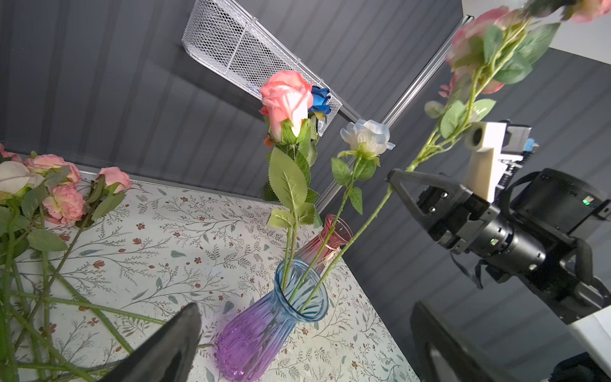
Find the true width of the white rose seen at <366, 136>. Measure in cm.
7.0 centimetres
